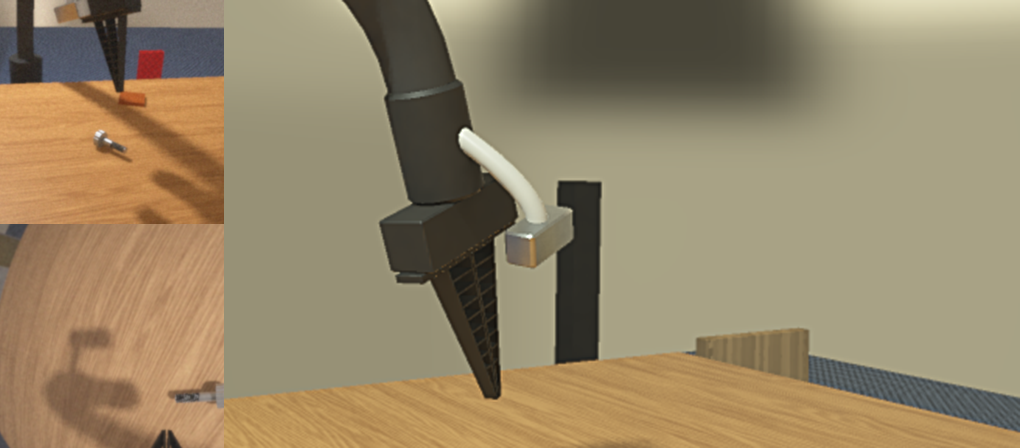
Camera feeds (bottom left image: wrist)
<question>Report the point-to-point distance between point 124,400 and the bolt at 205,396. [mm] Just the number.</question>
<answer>124</answer>
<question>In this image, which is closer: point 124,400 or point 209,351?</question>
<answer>point 209,351</answer>
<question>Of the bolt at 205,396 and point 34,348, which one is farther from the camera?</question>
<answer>point 34,348</answer>
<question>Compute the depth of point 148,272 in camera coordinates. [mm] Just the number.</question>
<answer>246</answer>
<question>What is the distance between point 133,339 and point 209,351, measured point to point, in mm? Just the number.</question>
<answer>104</answer>
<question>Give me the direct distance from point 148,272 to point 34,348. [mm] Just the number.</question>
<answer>304</answer>
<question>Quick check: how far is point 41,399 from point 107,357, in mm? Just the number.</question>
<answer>228</answer>
